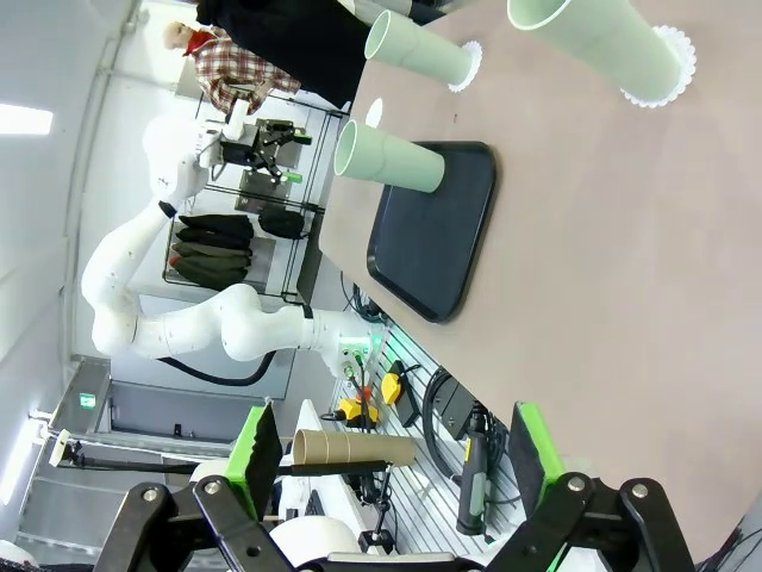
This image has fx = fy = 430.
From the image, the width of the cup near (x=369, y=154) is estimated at 7.0cm.
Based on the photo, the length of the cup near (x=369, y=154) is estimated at 17.3cm.
